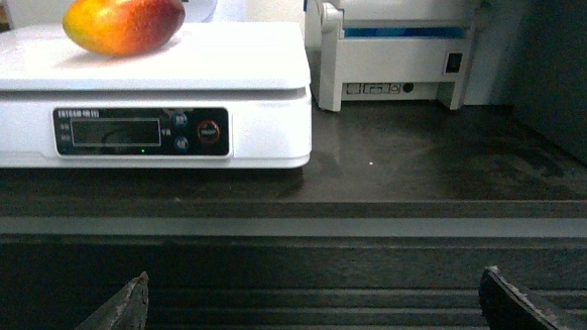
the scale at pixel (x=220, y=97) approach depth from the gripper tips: 9.0 inches
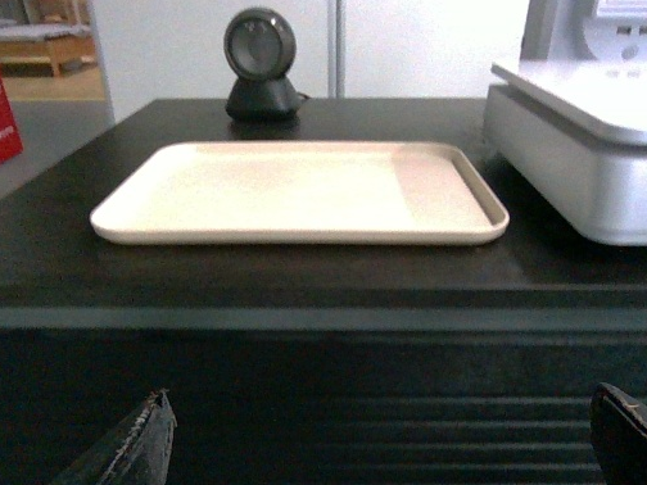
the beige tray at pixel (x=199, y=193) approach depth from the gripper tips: 14.7 inches
